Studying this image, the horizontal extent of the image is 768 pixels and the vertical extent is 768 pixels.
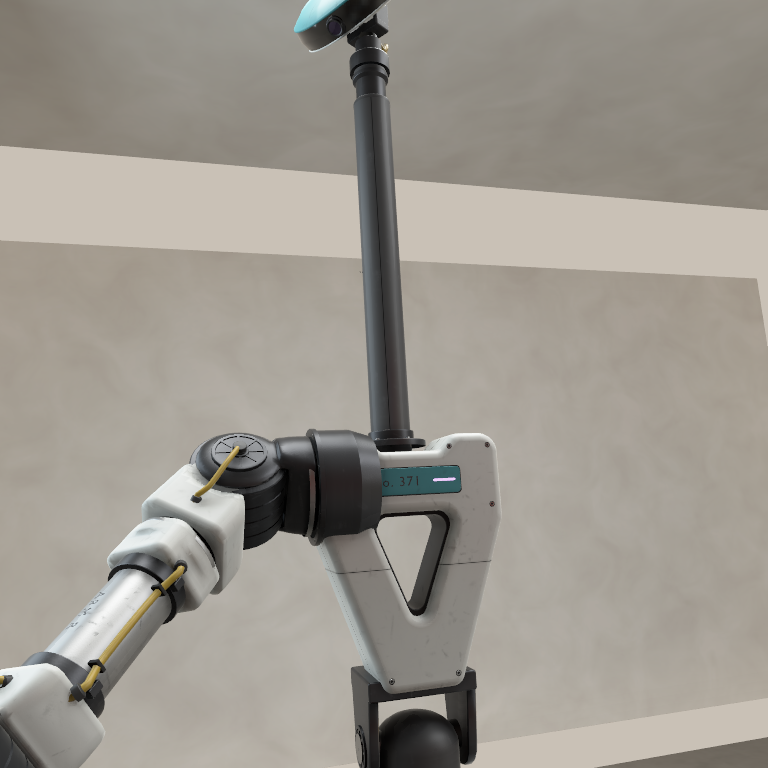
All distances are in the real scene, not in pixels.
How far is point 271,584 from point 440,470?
3346mm

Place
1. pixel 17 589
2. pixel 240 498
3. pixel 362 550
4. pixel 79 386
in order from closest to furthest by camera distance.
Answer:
pixel 240 498 → pixel 362 550 → pixel 17 589 → pixel 79 386

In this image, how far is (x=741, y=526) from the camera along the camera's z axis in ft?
15.91

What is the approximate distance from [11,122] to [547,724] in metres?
4.26

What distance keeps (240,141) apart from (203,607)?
246.3 centimetres

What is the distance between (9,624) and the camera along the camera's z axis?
3.53 m

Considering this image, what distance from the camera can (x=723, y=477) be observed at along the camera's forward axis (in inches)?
192.36

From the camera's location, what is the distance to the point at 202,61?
2432 millimetres

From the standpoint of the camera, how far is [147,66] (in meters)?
2.44

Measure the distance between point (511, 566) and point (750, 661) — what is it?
1.87 metres

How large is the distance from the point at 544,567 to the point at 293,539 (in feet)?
5.33

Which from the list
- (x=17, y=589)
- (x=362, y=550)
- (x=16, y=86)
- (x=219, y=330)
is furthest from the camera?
(x=219, y=330)

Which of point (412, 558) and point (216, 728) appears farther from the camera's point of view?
point (412, 558)

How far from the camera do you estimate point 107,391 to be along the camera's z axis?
3874mm

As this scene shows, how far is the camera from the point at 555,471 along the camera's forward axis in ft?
14.88

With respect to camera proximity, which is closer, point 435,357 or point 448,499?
point 448,499

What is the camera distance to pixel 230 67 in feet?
8.11

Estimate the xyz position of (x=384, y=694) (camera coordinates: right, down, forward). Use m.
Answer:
(0.001, 0.346, 0.763)

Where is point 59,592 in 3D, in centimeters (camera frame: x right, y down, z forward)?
(-171.4, 110.1, 362.1)

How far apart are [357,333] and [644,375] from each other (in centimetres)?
210.0

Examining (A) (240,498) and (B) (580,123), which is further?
(B) (580,123)

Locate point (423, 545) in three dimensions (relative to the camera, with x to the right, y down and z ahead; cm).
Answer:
(24.2, 99.0, 420.1)

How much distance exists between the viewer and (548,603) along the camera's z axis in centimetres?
435.0
